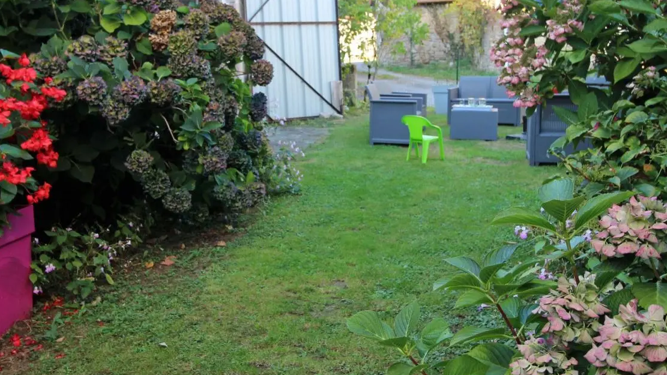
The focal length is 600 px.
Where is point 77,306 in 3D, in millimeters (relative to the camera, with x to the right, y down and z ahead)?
(-1334, 620, 3152)

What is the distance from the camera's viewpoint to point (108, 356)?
8.76ft

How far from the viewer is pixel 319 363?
257cm

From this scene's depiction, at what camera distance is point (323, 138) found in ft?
28.5

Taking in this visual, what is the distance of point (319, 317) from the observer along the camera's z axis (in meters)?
3.01

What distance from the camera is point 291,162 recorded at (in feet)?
22.7

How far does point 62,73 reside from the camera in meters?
3.15

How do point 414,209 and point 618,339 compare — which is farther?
point 414,209

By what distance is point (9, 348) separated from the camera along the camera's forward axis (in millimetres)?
2741

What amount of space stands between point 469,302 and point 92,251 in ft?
8.81

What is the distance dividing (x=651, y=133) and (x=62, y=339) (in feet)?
8.81

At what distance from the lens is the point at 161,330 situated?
2920 mm

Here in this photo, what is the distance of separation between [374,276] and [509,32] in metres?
1.53

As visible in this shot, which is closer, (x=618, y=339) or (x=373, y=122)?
(x=618, y=339)

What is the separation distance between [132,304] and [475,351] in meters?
2.38

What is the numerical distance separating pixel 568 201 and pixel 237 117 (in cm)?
354

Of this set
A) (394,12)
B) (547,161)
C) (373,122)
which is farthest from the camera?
(394,12)

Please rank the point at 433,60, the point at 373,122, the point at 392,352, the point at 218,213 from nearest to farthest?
the point at 392,352
the point at 218,213
the point at 373,122
the point at 433,60

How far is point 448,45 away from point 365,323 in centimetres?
2161

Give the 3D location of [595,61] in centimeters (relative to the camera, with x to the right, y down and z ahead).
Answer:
(121, -58, 275)

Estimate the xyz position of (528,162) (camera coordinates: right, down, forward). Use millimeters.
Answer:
(2180, -286, 6733)

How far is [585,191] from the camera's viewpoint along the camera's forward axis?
2.39 meters

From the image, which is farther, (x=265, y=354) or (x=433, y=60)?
(x=433, y=60)
